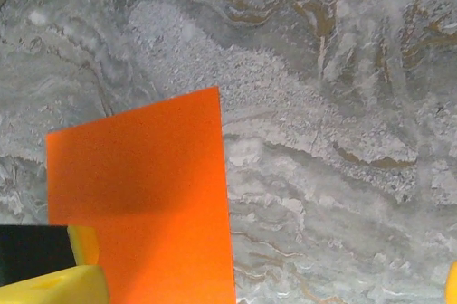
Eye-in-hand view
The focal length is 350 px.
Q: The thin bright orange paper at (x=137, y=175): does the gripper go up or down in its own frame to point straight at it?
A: down
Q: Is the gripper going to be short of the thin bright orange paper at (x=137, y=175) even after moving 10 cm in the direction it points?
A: yep
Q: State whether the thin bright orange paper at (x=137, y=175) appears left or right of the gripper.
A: left
